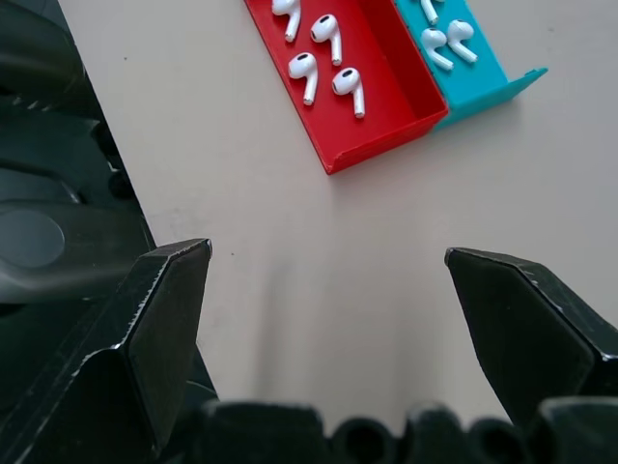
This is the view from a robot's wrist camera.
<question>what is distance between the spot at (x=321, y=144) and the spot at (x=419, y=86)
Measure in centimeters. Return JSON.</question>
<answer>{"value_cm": 6.6}</answer>
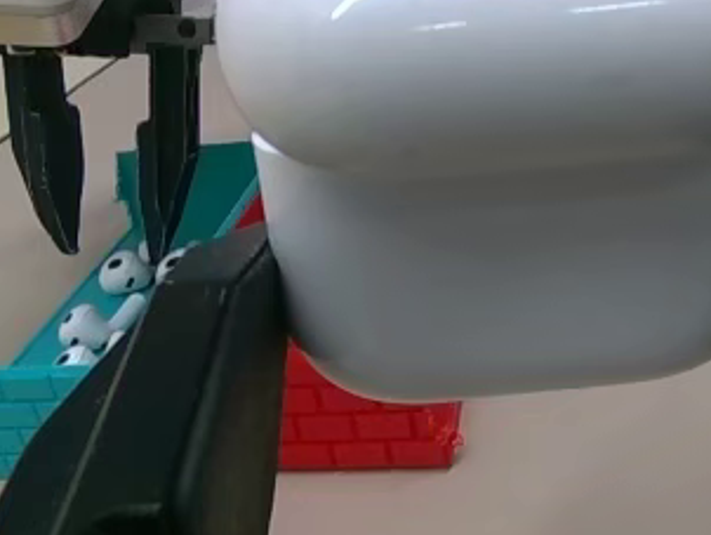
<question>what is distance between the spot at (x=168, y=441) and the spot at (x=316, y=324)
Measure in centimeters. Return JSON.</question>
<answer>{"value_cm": 2.7}</answer>
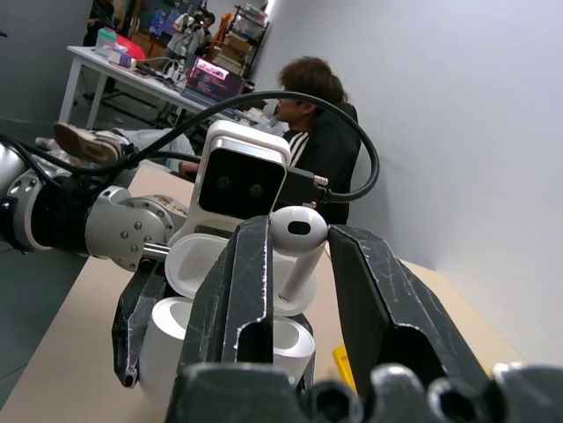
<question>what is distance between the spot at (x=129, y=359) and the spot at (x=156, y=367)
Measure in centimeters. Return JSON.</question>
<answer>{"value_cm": 1.3}</answer>
